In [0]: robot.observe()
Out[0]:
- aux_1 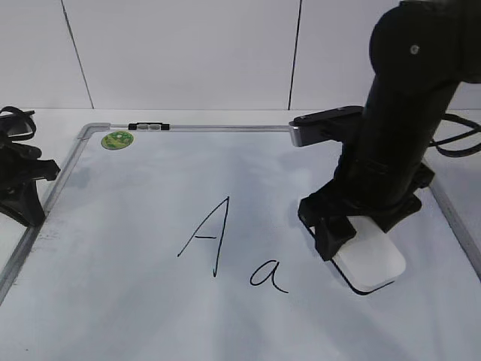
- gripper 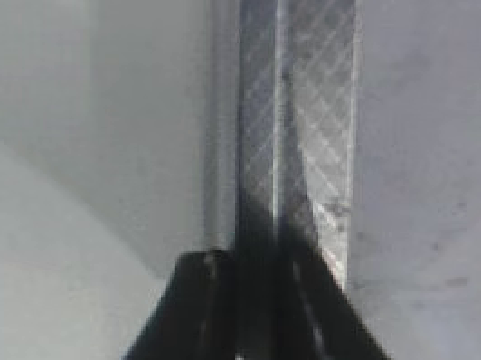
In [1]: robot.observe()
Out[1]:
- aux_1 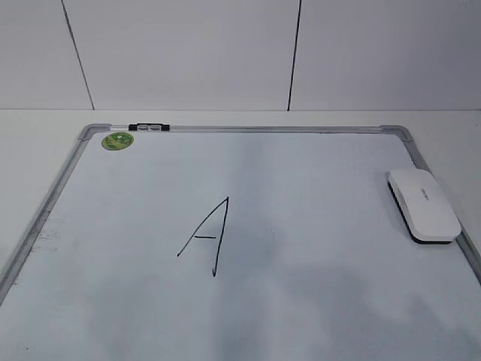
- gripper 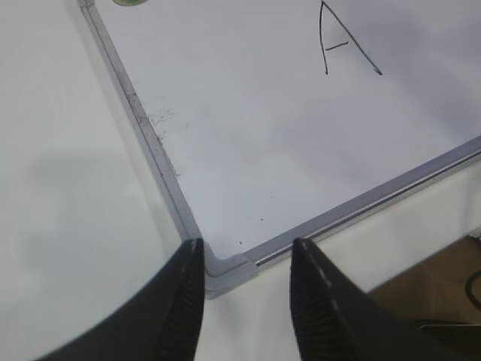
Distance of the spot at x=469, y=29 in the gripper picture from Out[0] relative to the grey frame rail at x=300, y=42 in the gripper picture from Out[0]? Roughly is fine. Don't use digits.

two centimetres

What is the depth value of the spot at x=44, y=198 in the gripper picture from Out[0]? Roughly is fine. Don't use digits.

thirteen centimetres

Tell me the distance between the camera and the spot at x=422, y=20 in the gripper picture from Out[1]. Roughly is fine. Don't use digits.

forty-four centimetres

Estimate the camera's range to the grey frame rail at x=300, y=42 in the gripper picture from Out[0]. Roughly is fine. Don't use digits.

twelve centimetres

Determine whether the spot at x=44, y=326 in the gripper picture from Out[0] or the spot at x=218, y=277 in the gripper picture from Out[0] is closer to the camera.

the spot at x=218, y=277 in the gripper picture from Out[0]

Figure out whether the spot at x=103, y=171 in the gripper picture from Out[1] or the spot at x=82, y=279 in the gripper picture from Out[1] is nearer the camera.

the spot at x=82, y=279 in the gripper picture from Out[1]

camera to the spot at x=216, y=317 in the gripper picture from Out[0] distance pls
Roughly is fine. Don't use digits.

ten centimetres

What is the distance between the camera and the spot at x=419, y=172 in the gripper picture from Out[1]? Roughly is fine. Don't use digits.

thirty-four centimetres

